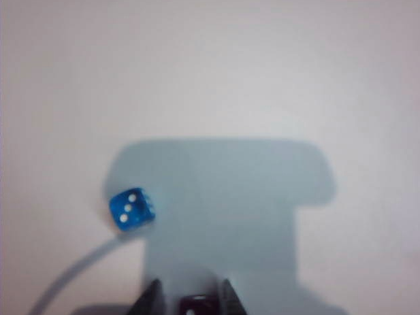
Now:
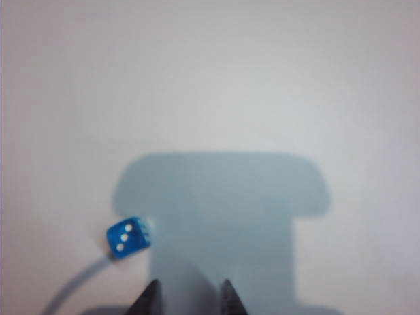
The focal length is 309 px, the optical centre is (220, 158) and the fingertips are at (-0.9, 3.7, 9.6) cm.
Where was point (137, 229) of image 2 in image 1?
[141, 200]
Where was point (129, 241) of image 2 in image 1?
[133, 213]
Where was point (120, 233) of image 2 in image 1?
[123, 203]
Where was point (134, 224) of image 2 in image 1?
[138, 195]
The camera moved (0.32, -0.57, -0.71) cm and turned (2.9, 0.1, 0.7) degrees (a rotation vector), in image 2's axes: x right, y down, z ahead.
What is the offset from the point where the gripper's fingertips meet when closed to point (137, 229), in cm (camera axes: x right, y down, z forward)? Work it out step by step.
In image 1: (141, 200)
Lens distortion: small
Without the rotation = (141, 200) rotated by (-2.9, -0.1, -0.7) degrees = (140, 217)
Shift in y = 217 - 229 = -12 px
Pixels from centre = 217 - 158 = 59 px
Depth = (focal length * move down - pixels from centre * move ahead) / shift = (309 * (-0.57) - 59 * (-0.71)) / (-12) = (-176.13 - (-41.89)) / (-12) = -134.24 / (-12) = 11.2 cm
Right of the camera = (x - centre x) * depth / focal length = (137 - 220) * 11.2 / 309 = -3.0 cm
Down from the camera = (y - centre y) * depth / focal length = (229 - 158) * 11.2 / 309 = 2.6 cm
From the fingertips = (right, down, depth) - fingertips = (-3.0, 2.6, 11.2) - (-0.9, 3.7, 9.6) = (-2.1, -1.1, 1.6) cm
If I closed now, would that point be between the fingertips? no
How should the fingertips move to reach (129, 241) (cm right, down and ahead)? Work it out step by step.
In image 1: (133, 213)
Lens distortion: small
Without the rotation = (133, 213) rotated by (-2.9, -0.1, -0.7) degrees = (132, 230)
Shift in y = 230 - 241 = -11 px
Pixels from centre = 230 - 158 = 72 px
Depth = (focal length * move down - pixels from centre * move ahead) / shift = (309 * (-0.57) - 72 * (-0.71)) / (-11) = (-176.13 - (-51.12)) / (-11) = -125.01 / (-11) = 11.4 cm
Right of the camera = (x - centre x) * depth / focal length = (129 - 220) * 11.4 / 309 = -3.4 cm
Down from the camera = (y - centre y) * depth / focal length = (241 - 158) * 11.4 / 309 = 3.1 cm
From the fingertips = (right, down, depth) - fingertips = (-3.4, 3.1, 11.4) - (-0.9, 3.7, 9.6) = (-2.5, -0.6, 1.8) cm
If I closed now, would that point be between the fingertips? no
